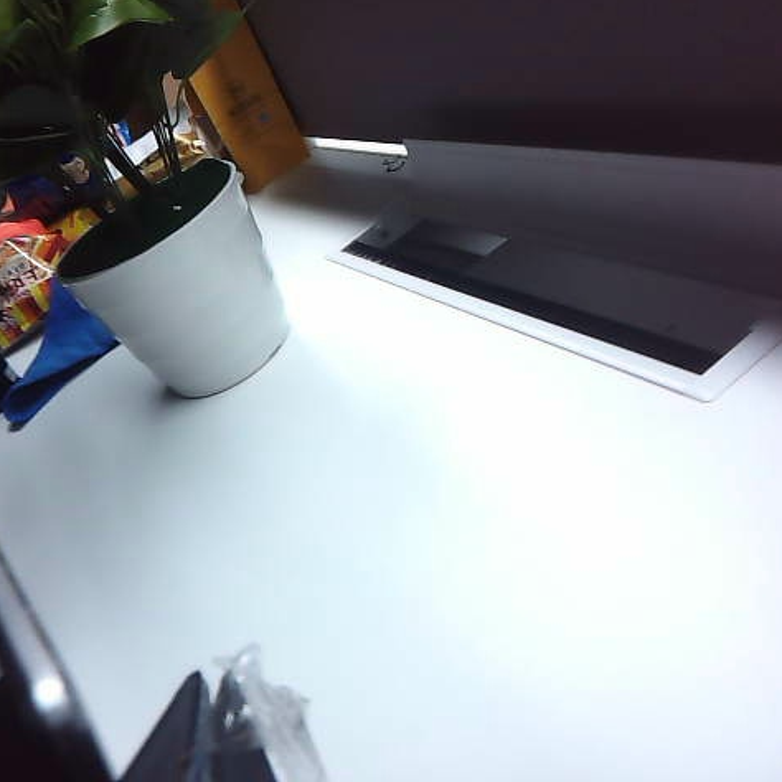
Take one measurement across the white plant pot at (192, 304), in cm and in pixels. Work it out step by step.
True size ≈ 12.8 cm
Opposite edges: (117, 335), (262, 246)
Size in pixels = √((262 - 117)² + (335 - 246)²) = 170 px
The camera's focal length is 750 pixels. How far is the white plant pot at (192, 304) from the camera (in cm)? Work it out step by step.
Depth = focal length × true size / size in pixels = 750 × 12.8 / 170 = 56.5 cm
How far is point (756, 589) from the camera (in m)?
0.282
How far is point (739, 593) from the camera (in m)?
0.284
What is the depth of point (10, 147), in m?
0.427
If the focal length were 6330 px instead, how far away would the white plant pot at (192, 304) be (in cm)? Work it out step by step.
Depth = focal length × true size / size in pixels = 6330 × 12.8 / 170 = 476.6 cm
